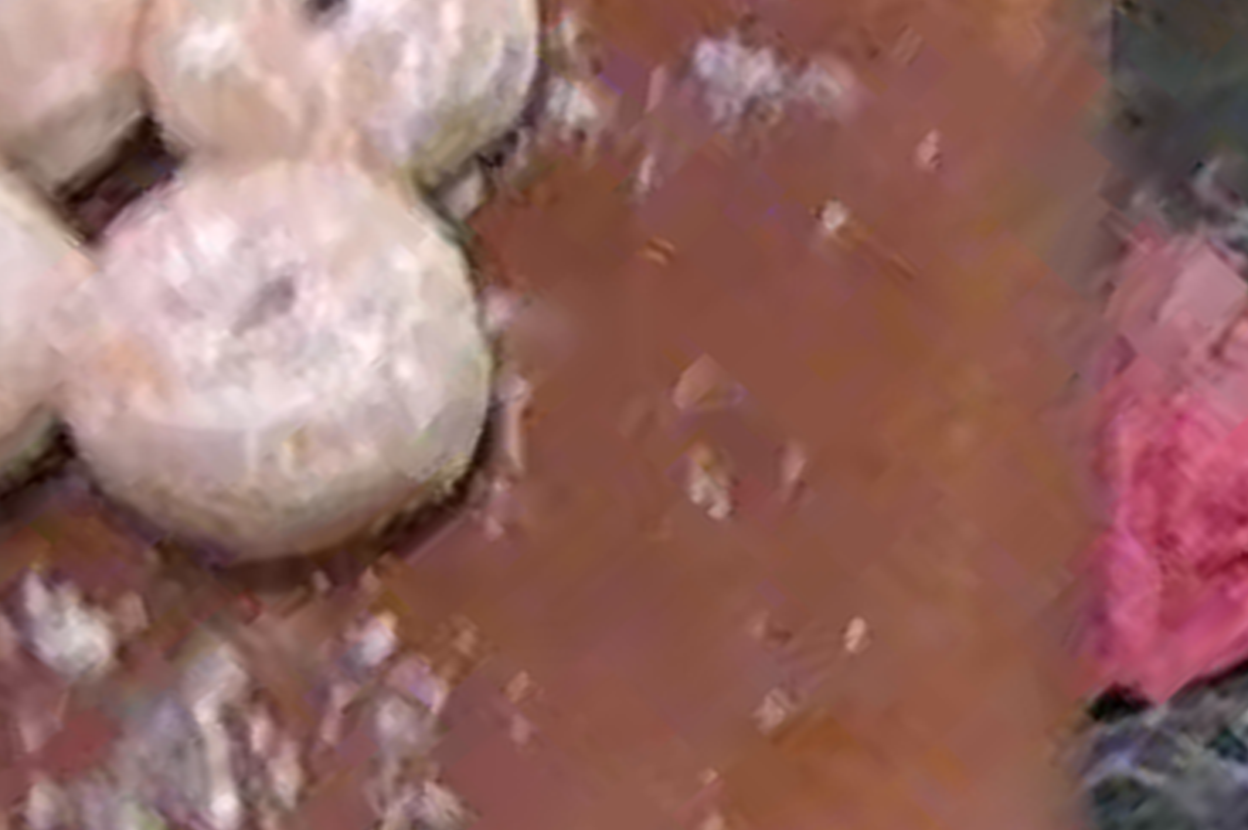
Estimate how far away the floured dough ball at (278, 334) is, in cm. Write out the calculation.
Opposite edges: (66, 366), (493, 363)
Physical size ≈ 9.0 cm
Apparent size = √((493 - 66)² + (366 - 363)²) = 427 px
Focal length ≈ 2330 px
Depth = focal length · physical size / apparent size = 2330 · 9.0 / 427 = 49.1 cm
